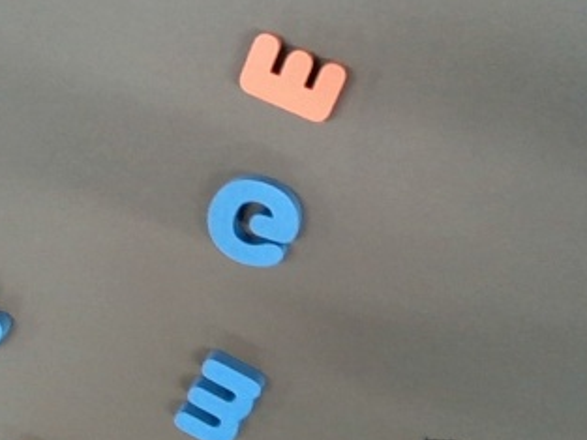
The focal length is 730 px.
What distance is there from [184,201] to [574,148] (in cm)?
13.4

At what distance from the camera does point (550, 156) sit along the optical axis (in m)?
0.242

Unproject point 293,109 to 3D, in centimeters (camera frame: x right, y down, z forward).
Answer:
(0.0, -3.6, 23.9)

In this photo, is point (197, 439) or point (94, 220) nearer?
point (94, 220)

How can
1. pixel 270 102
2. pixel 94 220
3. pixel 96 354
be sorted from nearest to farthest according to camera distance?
pixel 270 102, pixel 94 220, pixel 96 354

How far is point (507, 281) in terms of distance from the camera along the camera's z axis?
0.259m

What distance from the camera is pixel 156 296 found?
0.910ft

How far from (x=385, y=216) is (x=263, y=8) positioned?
0.082 m

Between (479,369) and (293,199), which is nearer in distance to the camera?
(293,199)

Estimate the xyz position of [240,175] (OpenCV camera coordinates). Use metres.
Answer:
(-0.019, -0.016, 0.256)

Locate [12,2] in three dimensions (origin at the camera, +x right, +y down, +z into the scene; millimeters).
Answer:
(-97, -75, 243)

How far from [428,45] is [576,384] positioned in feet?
0.443

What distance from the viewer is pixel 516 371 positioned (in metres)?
0.271

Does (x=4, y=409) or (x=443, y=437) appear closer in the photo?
(x=443, y=437)

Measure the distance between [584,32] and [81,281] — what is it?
197 mm

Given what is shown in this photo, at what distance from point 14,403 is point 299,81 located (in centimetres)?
18.5

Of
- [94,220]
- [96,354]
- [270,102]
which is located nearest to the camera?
[270,102]

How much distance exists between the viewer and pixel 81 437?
1.003 ft

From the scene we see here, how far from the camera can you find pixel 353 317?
27.1 centimetres

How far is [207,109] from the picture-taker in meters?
0.249

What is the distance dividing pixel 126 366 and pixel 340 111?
13.4 cm

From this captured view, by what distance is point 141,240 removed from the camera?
0.270m

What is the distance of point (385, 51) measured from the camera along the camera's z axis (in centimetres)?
23.6
